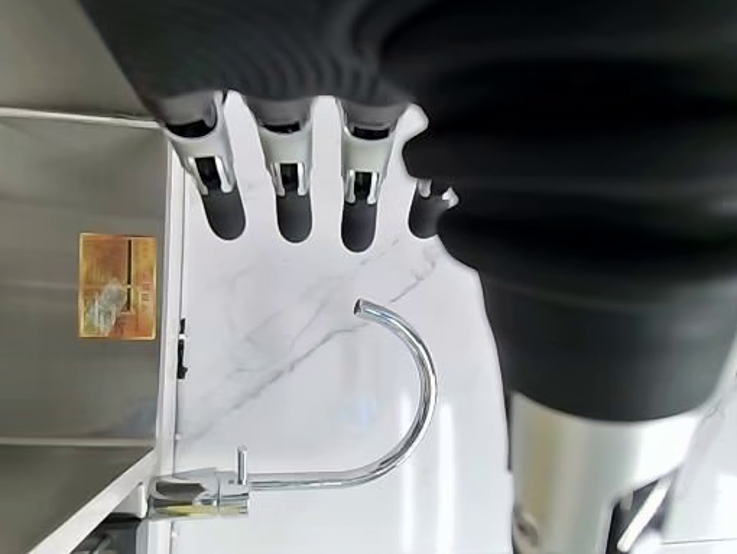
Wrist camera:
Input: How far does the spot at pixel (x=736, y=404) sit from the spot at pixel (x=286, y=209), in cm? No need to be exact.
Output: Looks like 78 cm.
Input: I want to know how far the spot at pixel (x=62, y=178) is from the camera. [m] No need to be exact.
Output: Depth: 0.49 m.
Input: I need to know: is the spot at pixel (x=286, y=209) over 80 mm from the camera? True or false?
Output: True.
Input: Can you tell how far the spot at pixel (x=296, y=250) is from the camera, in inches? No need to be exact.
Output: Looks like 25 in.
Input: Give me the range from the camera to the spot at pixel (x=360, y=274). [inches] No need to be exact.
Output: It's 25 in away.
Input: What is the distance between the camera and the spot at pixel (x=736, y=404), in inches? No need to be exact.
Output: It's 26 in away.
